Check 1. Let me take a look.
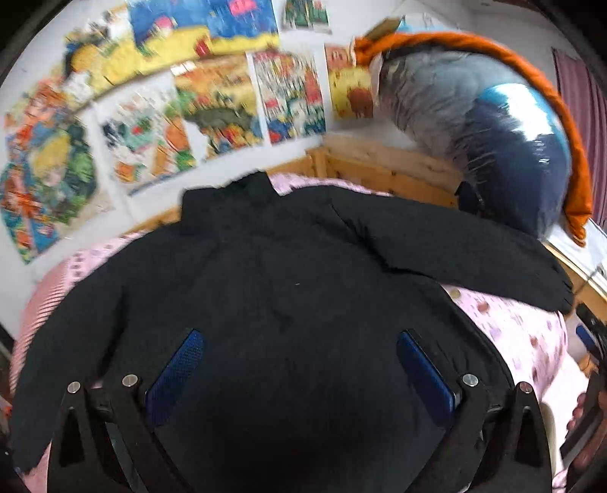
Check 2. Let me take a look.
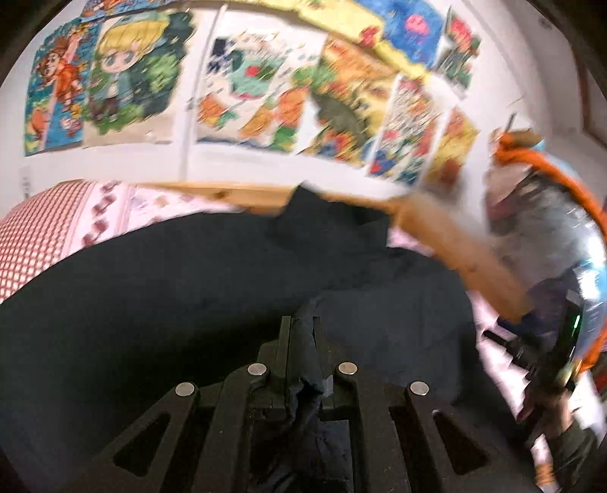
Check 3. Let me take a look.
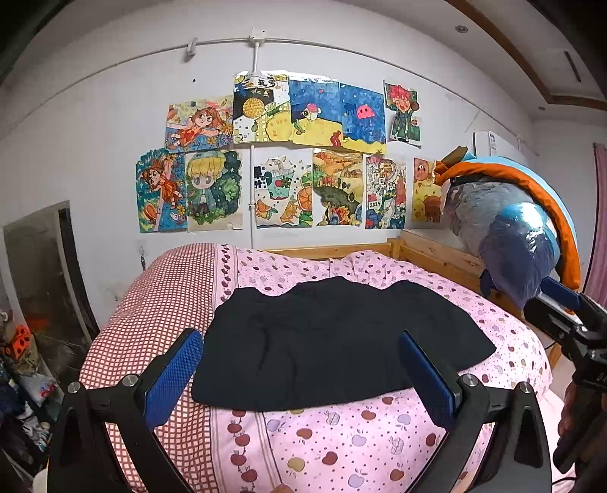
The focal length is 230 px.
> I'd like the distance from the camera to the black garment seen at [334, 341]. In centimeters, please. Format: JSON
{"value_cm": 31.1}
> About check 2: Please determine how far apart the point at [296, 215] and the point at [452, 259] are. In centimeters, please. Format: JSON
{"value_cm": 54.1}
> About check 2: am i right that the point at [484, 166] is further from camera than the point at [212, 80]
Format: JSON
{"value": true}
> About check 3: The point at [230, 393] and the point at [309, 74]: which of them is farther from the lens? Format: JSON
{"value": "point at [309, 74]"}
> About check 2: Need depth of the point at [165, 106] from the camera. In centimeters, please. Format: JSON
{"value_cm": 37.3}
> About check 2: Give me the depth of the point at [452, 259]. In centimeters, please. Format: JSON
{"value_cm": 61.5}
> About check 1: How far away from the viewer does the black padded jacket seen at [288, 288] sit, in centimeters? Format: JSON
{"value_cm": 30.8}
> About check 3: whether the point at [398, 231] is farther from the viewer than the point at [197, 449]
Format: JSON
{"value": true}
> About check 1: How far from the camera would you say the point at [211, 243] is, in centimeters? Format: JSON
{"value_cm": 40.8}
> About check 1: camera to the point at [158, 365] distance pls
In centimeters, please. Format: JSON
{"value_cm": 7.1}
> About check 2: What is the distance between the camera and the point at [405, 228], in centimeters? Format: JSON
{"value_cm": 77.4}
